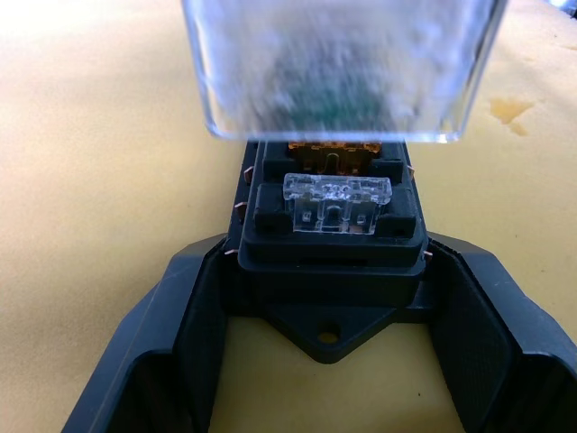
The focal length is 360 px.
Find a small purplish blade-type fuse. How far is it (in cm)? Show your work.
Pixel: (323, 203)
Edge pixels: (285, 202), (385, 206)
Size in the image = √((385 - 285)² + (206 - 202)²) = 100 px
Real size ≈ 2.1 cm
Depth = focal length · real size / size in the image = 360 · 2.1 / 100 = 7.6 cm
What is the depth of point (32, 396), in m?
0.078
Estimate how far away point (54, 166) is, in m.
0.131
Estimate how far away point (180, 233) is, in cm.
10.9
